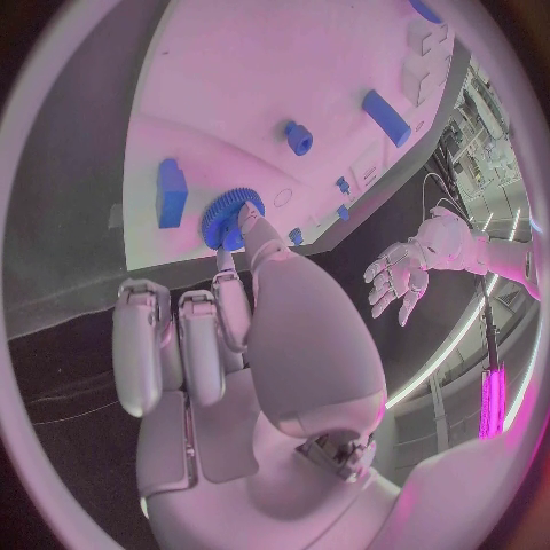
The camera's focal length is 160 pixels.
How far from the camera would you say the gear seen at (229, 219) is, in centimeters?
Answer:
11.8cm.
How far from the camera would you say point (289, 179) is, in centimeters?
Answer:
13.8cm.
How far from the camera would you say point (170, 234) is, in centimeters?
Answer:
10.9cm.
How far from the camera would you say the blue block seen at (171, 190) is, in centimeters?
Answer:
5.7cm.
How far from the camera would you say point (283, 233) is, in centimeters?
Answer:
24.0cm.
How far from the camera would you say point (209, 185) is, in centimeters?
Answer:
9.5cm.
